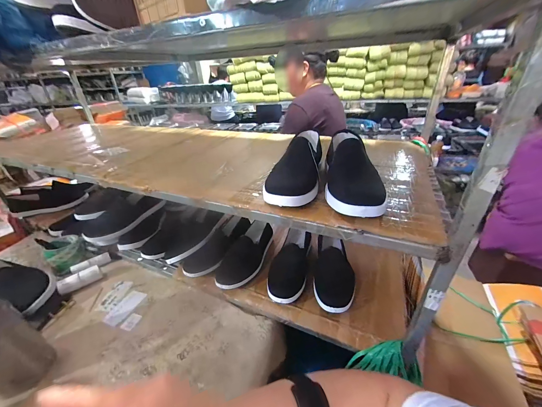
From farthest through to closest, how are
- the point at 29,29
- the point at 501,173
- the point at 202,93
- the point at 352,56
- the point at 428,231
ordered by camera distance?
1. the point at 202,93
2. the point at 352,56
3. the point at 29,29
4. the point at 428,231
5. the point at 501,173

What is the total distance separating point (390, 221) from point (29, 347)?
0.700 metres

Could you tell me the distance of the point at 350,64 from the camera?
1.929 metres

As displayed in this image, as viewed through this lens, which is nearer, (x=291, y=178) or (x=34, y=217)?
(x=291, y=178)

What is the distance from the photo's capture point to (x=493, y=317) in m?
0.823

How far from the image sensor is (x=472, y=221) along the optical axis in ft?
0.876

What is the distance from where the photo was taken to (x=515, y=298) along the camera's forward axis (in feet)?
3.239

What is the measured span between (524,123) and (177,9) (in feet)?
1.469

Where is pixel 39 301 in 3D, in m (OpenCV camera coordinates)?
(-0.582, 0.246, 0.582)

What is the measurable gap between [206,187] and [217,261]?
0.244m

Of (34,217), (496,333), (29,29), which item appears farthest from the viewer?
(34,217)

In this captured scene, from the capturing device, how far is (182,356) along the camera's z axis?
0.502m

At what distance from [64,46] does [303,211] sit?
0.523 meters

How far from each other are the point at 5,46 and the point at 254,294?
2.408ft

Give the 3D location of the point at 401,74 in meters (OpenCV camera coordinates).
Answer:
(1.105, -1.085, 1.956)

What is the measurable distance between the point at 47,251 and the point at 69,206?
21.68 inches

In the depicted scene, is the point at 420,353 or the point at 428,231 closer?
the point at 428,231

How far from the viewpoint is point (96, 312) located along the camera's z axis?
594 mm

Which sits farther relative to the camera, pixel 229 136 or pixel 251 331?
pixel 229 136

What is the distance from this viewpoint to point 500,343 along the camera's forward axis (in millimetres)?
742

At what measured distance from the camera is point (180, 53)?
80.2 centimetres

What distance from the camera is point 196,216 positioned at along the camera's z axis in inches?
30.65

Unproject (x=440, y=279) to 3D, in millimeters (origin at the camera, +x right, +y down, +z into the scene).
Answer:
(241, 108, 328)
